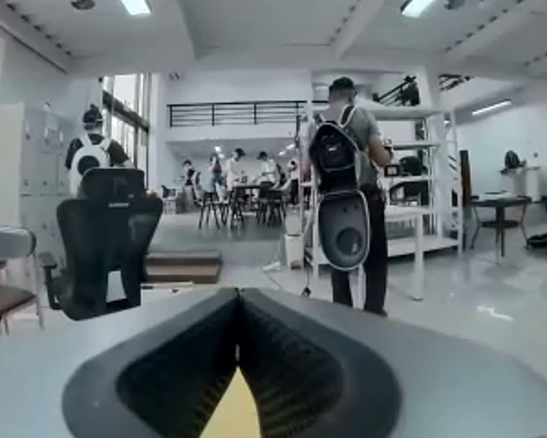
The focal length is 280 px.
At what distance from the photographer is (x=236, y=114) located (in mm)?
4183

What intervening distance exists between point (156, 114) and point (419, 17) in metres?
4.073

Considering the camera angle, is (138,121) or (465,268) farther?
(138,121)

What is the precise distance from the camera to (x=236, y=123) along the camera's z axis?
4.203 metres

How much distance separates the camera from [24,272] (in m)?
1.894

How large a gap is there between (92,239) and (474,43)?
15.495 ft

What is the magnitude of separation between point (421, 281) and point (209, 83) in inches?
157.98

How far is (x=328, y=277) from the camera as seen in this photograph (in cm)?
302.2

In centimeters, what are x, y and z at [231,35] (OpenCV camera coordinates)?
(-49.6, -229.3, 294.9)

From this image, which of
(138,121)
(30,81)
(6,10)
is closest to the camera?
(6,10)

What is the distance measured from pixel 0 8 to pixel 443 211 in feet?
18.420

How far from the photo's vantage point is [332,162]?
1.691 m

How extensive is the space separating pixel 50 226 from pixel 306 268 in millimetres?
2968

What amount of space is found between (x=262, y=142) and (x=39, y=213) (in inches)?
128.30

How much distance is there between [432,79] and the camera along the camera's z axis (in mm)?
3461

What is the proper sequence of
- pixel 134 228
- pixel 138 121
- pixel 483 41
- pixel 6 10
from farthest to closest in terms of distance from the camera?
pixel 138 121
pixel 483 41
pixel 6 10
pixel 134 228

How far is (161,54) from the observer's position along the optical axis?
3038mm

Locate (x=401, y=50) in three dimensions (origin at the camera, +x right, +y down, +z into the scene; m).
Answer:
(1.927, -2.310, 3.353)

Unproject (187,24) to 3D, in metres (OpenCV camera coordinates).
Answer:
(-0.880, -2.011, 2.326)

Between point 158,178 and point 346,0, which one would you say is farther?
point 158,178

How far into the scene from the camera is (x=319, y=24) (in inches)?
109.92

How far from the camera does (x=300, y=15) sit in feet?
8.494
